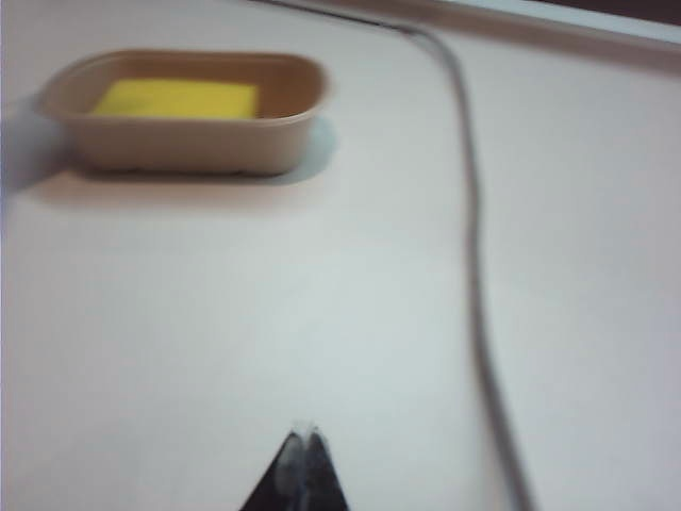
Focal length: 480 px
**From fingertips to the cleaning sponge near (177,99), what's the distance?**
The cleaning sponge near (177,99) is 12.5 inches away.

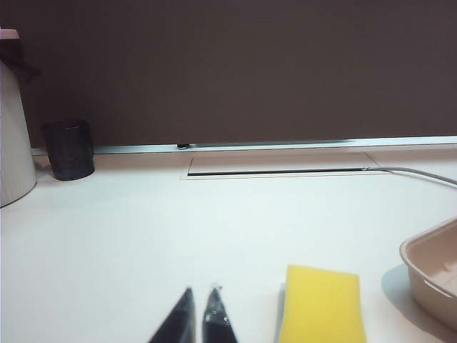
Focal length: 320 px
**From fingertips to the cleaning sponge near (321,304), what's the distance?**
The cleaning sponge near (321,304) is 8.2 inches away.

